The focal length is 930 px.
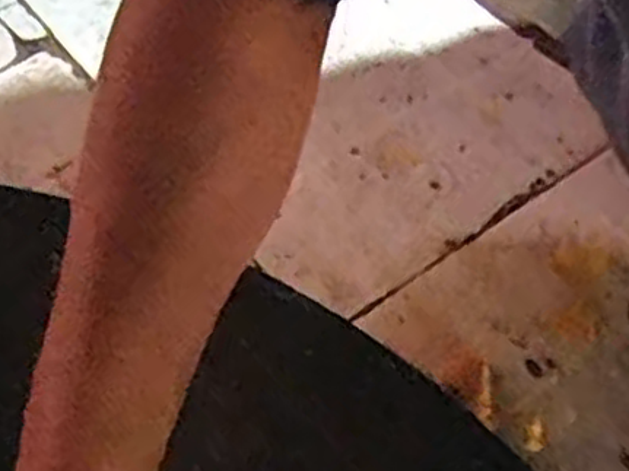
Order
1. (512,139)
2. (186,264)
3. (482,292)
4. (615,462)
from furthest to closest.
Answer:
(512,139) > (482,292) > (615,462) > (186,264)

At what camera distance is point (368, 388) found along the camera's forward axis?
452 millimetres

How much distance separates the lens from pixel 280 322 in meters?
0.46

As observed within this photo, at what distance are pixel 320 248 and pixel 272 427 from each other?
94 mm

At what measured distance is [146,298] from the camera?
0.944ft

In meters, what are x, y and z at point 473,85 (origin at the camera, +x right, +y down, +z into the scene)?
(0.091, -0.087, 0.555)

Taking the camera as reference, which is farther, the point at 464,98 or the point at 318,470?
the point at 464,98

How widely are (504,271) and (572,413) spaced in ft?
0.26

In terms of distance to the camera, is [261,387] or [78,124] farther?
[78,124]

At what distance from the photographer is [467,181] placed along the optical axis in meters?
0.51

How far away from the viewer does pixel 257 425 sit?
0.45m

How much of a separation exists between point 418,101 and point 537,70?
76 millimetres

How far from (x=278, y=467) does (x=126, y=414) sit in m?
0.19

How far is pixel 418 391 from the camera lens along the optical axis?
1.470ft

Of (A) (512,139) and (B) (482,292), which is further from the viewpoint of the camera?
(A) (512,139)

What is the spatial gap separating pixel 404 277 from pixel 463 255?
34 millimetres

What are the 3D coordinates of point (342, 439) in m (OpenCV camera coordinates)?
(0.012, 0.098, 0.449)

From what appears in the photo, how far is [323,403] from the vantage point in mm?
452

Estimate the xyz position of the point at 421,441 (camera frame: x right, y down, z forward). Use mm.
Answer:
(48, 96, 443)

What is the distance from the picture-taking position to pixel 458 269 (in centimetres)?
48.3

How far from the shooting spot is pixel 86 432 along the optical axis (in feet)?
0.84

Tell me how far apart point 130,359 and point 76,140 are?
255 mm

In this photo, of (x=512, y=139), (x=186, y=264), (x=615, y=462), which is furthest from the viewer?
(x=512, y=139)
